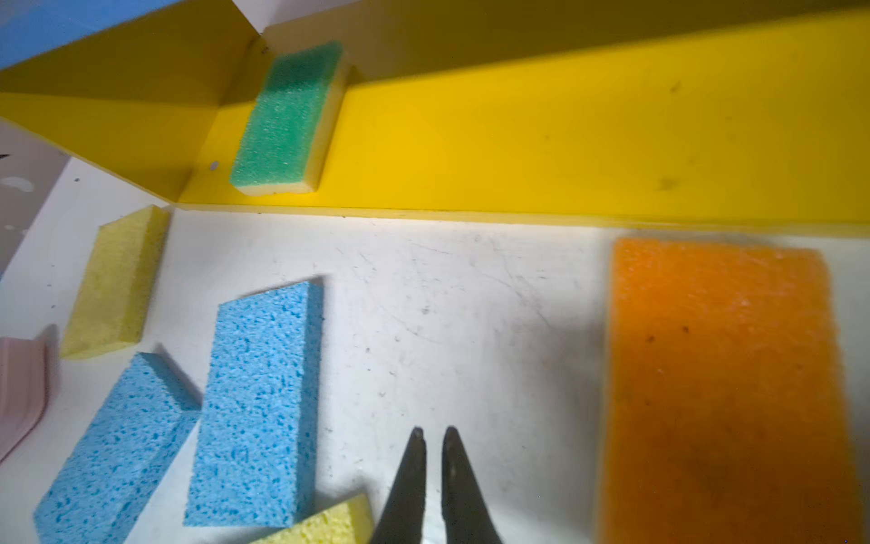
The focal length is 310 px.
(1) If you swept your gaze across the photo from one side edge to the other, which edge, right or left, should you start from to reach the orange sponge at (729, 463) as early as possible?
Solution: right
(2) If you edit the photo so the orange sponge at (729, 463) and the green sponge at (291, 123) trade places, would the green sponge at (291, 123) then be on the left or right of the orange sponge at (729, 463)?
Solution: right
(3) Scanning the photo from top to bottom, do you reach the yellow sponge at (110, 310) before the green sponge at (291, 123)?
Solution: no
(4) Hauling the green sponge at (291, 123) over to the yellow sponge at (110, 310), which side of the green sponge at (291, 123) is the trailing side, left or right?
Solution: right
